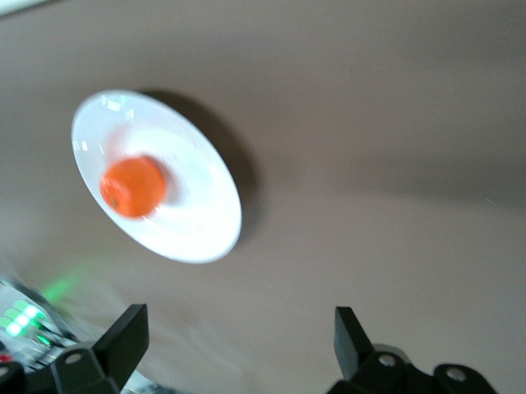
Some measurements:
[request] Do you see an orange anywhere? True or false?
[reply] True.
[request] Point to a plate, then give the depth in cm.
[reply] x=196, y=218, 41.2 cm
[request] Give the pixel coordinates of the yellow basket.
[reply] I can't answer that: there isn't a yellow basket in the photo.
